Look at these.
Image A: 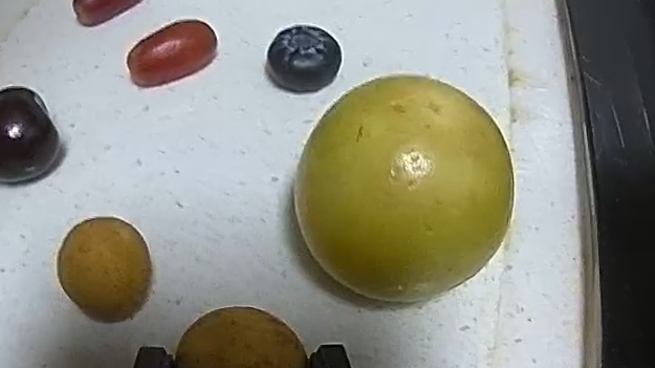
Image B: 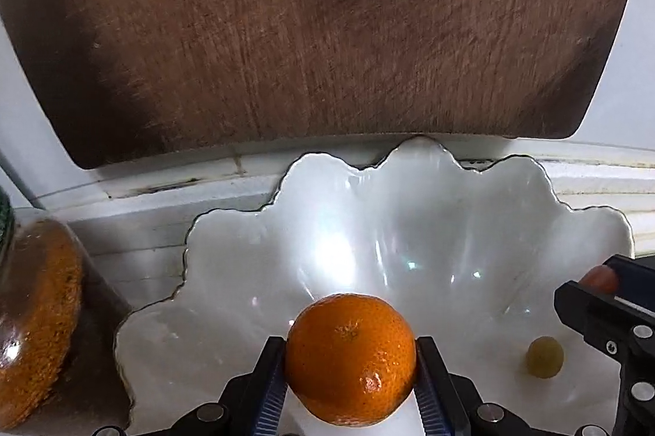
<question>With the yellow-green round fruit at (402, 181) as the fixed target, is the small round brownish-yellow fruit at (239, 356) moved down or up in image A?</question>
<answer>up</answer>
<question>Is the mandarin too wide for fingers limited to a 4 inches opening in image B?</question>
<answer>No</answer>
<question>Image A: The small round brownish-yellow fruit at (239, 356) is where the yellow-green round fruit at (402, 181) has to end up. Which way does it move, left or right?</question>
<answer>left</answer>
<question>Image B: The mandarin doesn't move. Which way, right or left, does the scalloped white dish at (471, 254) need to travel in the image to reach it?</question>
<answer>left</answer>
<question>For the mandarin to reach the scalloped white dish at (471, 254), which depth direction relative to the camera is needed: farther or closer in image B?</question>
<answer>farther</answer>
